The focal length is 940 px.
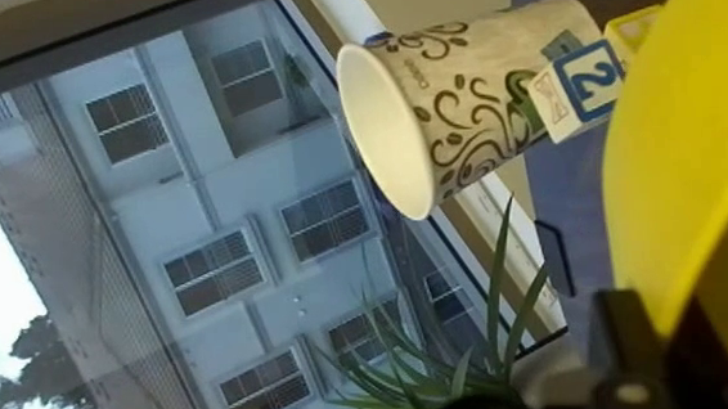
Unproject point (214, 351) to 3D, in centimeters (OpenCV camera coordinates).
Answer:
(-22.7, 22.8, 147.6)

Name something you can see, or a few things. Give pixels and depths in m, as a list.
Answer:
- block (587, 84): 0.392 m

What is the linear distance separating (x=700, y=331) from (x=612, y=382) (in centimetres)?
2.8

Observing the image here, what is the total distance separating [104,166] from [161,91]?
0.150 m

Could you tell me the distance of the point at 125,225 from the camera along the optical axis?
4.907ft

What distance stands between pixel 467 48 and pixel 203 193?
115.0 centimetres

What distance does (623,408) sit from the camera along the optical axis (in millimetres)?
119

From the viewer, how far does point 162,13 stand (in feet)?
5.169

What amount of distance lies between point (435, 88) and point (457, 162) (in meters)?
0.035

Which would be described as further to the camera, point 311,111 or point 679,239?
point 311,111

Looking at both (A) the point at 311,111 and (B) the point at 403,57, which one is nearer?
(B) the point at 403,57

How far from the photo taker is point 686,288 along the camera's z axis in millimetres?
135

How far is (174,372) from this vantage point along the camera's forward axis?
4.764 feet

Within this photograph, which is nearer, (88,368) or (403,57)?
(403,57)

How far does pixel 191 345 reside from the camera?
1469 mm

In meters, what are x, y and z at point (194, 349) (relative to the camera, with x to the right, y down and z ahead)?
(-0.255, 0.223, 1.471)

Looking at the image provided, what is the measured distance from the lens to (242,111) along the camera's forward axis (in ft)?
5.209

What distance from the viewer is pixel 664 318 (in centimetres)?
14.0
